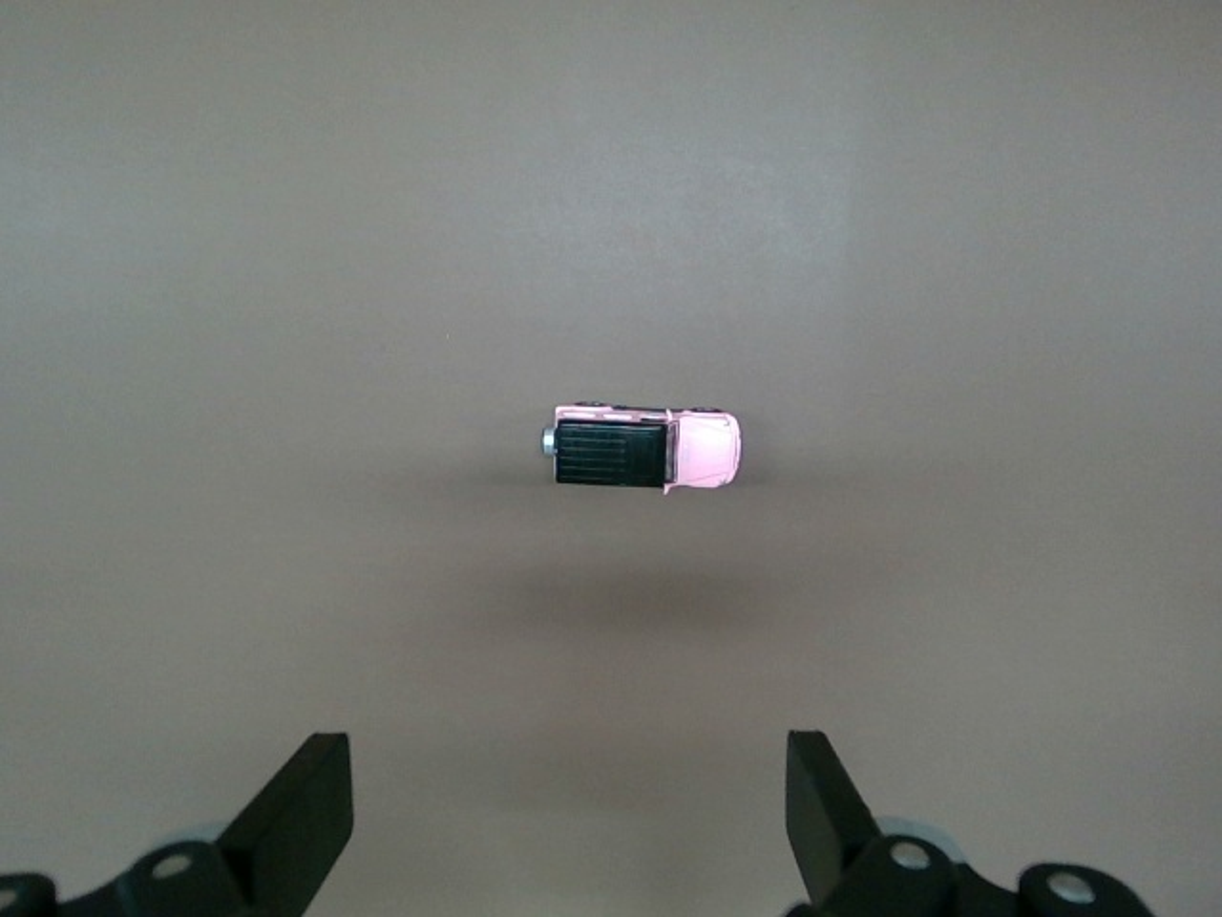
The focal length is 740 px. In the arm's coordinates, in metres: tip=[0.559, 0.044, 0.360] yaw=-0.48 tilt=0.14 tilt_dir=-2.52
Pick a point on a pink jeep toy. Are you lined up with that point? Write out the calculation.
Pink jeep toy: at (600, 444)
Spot straight below the gripper: (633, 456)
Gap right in the picture ≈ -0.021 m
Gap up in the picture ≈ 0.008 m
Picture right, in the arm's axes = (cos(yaw), sin(yaw)) = (cos(-0.48), sin(-0.48)) = (0.887, -0.462)
Picture up, in the arm's axes = (-sin(yaw), cos(yaw)) = (0.462, 0.887)
Move = gap right * picture right + gap up * picture up = -0.021 * (0.887, -0.462) + 0.008 * (0.462, 0.887) = (-0.015, 0.017) m
Target = tip + move = (0.559, 0.044) + (-0.015, 0.017) = (0.544, 0.061) m
Length of the move = sqrt((-0.015)^2 + 0.017^2) = 0.023 m
Lined up (within 0.02 m)? 0.023 >= 0.02, so no
